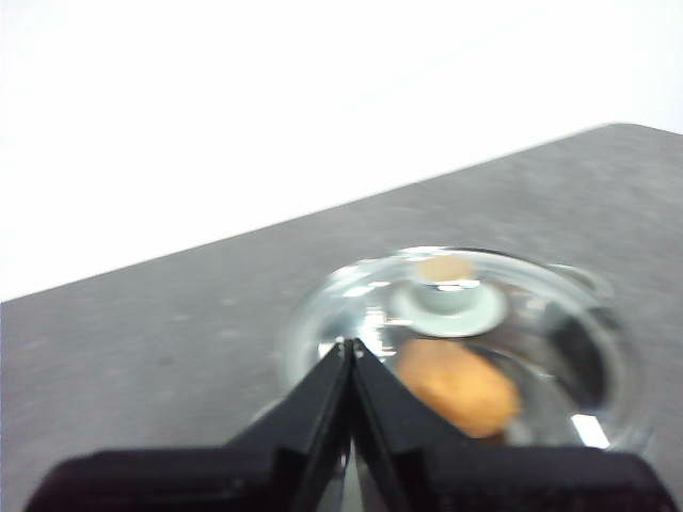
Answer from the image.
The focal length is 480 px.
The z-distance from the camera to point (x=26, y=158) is 657 millimeters.
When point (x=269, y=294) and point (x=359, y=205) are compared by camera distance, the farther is point (x=359, y=205).
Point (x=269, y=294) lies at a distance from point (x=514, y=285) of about 346 millimeters.
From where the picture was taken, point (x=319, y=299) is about 398 millimeters away.
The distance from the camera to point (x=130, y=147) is 706 millimeters.
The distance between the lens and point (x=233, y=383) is 516 millimeters.
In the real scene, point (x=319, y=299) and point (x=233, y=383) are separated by 184 millimeters, point to point.
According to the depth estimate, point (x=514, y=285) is 397 millimeters from the camera.
